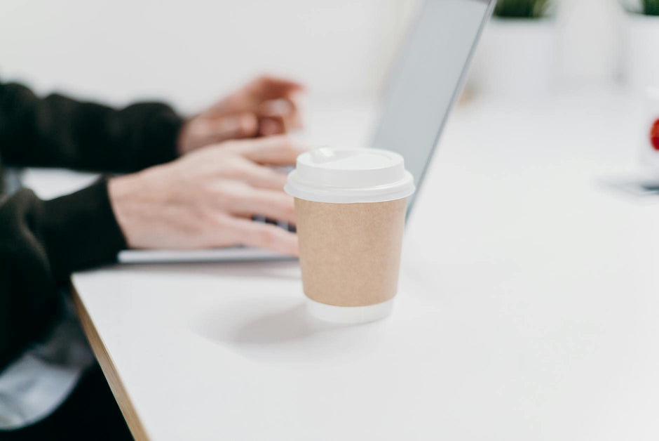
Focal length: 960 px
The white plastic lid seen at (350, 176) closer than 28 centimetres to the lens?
No.

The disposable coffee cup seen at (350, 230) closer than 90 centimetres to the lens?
Yes.

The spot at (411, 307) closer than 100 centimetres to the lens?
Yes.

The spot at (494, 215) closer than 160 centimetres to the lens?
Yes.

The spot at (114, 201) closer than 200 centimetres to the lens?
Yes.

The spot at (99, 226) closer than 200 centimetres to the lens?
Yes.

